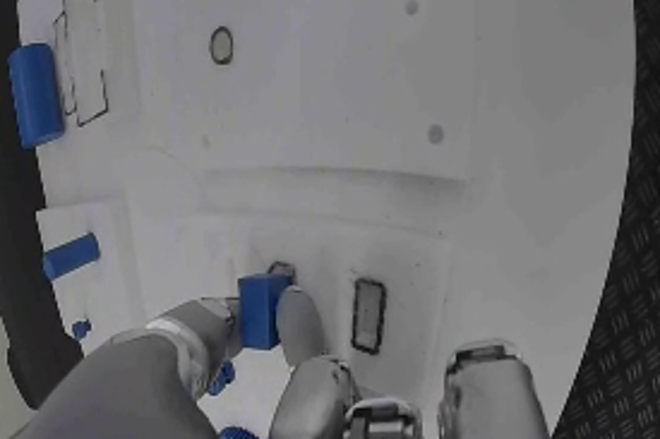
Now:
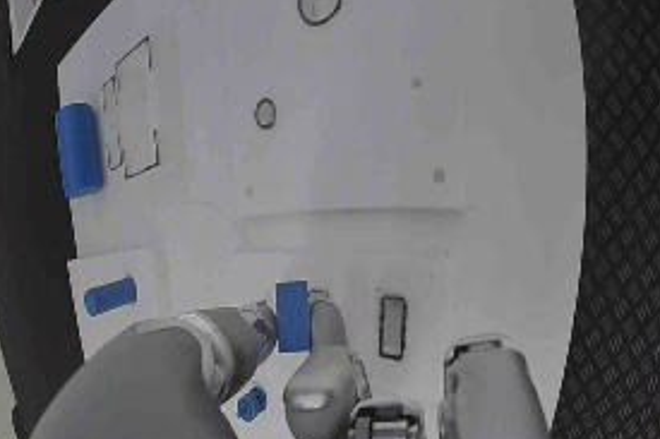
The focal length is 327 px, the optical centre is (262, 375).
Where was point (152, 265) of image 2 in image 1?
[113, 220]
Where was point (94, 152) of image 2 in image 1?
[52, 95]
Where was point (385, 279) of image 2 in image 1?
[365, 256]
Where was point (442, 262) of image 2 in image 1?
[435, 244]
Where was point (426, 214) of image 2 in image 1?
[418, 180]
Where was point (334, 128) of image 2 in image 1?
[304, 65]
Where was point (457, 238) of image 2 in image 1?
[456, 215]
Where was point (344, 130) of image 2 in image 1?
[316, 68]
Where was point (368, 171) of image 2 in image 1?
[345, 121]
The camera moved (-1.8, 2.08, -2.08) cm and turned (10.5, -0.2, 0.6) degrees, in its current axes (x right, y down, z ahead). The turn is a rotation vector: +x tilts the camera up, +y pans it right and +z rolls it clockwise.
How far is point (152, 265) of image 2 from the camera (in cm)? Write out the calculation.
Same point in image 1: (113, 220)
Lens distortion: too large to triangulate
Estimated depth ≈ 22.1 cm
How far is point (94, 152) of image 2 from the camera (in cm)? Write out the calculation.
Same point in image 1: (52, 95)
Lens distortion: too large to triangulate
Estimated depth ≈ 23.2 cm
